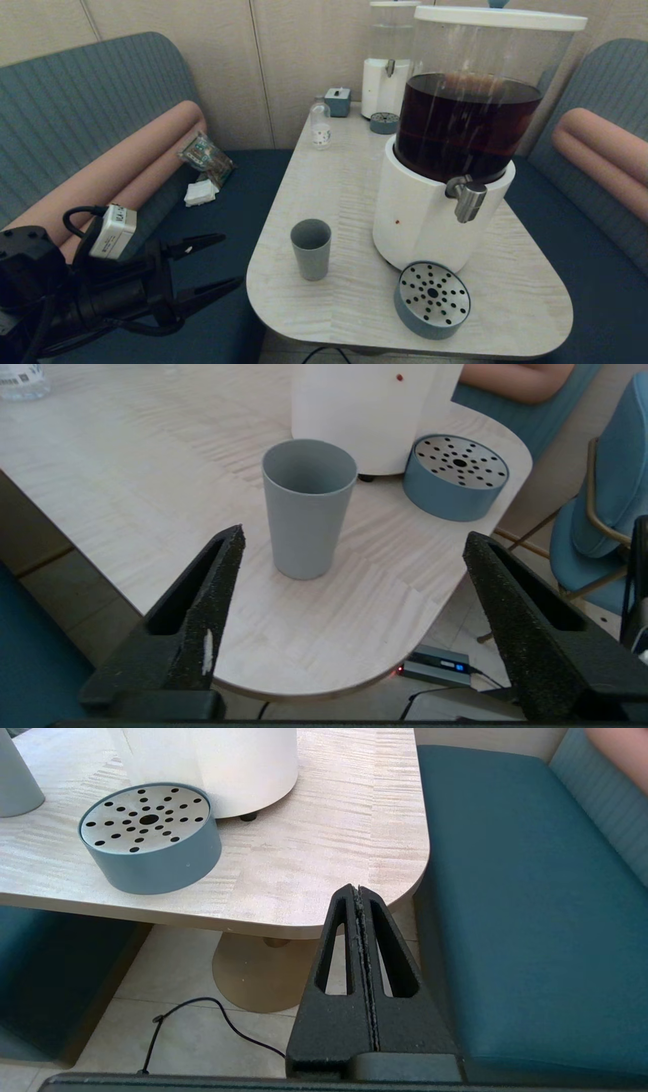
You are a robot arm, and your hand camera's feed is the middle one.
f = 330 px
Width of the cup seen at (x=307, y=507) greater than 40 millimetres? Yep.
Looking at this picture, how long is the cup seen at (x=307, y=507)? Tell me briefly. 132 millimetres or so.
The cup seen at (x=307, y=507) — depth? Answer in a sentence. The depth is 257 millimetres.
